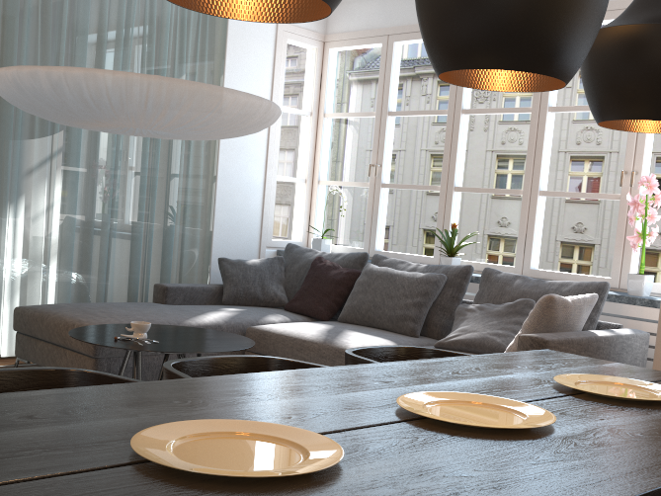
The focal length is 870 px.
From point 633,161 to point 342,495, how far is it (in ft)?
14.2

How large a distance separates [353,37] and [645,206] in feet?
9.64

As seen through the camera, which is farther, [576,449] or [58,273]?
[58,273]

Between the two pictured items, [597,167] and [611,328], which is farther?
[597,167]

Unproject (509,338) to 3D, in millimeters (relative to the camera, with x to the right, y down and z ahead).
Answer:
(947, 479, 4578)

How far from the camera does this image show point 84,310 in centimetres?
508

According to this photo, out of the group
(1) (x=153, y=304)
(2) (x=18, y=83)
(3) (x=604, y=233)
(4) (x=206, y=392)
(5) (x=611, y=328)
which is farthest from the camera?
(3) (x=604, y=233)

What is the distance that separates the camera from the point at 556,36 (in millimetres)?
1732

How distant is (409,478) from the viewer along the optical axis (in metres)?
1.39

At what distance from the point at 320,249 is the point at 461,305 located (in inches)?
74.0

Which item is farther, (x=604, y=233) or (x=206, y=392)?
(x=604, y=233)

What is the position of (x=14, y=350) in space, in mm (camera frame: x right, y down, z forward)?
(-1971, 641, 5489)

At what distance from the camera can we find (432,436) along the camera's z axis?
1.70 m

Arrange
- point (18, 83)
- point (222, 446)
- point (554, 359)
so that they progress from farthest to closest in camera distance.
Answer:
point (18, 83) → point (554, 359) → point (222, 446)

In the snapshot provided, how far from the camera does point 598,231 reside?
61030 millimetres

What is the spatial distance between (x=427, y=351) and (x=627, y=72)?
120 centimetres

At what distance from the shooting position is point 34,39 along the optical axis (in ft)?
17.9

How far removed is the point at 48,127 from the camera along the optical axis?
5.55 m

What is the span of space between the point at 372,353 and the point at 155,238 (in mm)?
3511

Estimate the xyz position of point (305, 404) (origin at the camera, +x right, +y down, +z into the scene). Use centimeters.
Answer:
(-5, 34, 190)

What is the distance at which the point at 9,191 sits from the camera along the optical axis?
5.40 meters

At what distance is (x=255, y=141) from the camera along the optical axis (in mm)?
6683

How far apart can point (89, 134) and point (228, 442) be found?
455 cm
